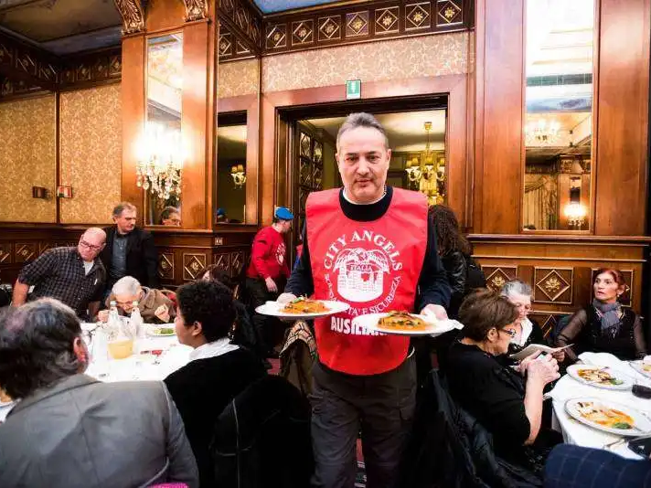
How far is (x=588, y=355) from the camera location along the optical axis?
2.33m

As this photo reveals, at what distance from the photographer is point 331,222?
147 cm

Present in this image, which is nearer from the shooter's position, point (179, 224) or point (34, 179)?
point (179, 224)

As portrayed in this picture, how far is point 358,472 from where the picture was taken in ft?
7.77

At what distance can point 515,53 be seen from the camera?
359 centimetres

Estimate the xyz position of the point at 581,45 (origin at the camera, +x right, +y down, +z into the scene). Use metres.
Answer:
(2.48, -1.92, 3.53)

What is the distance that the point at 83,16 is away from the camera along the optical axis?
17.4ft

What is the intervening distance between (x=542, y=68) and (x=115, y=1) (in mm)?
5071

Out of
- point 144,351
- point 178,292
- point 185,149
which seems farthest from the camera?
point 185,149

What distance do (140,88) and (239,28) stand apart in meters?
1.47

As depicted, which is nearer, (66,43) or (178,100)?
(178,100)

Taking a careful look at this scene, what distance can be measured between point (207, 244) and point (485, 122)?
3.33 metres

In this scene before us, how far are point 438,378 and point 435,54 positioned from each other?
14.3 ft

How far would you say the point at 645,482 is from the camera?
822 mm

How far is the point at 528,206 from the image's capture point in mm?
3635

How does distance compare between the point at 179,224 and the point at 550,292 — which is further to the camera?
the point at 179,224

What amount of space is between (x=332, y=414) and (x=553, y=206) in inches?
141

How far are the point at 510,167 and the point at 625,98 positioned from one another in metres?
1.16

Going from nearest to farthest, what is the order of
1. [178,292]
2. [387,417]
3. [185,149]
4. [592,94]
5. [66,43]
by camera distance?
[387,417]
[178,292]
[592,94]
[185,149]
[66,43]

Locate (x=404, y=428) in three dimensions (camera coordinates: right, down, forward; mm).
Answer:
(306, 710, 1432)

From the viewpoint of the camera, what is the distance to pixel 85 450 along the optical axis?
0.93m

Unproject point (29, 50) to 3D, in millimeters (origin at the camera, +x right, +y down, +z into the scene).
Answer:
(-4718, -3090, 6135)

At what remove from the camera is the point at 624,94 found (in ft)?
11.1
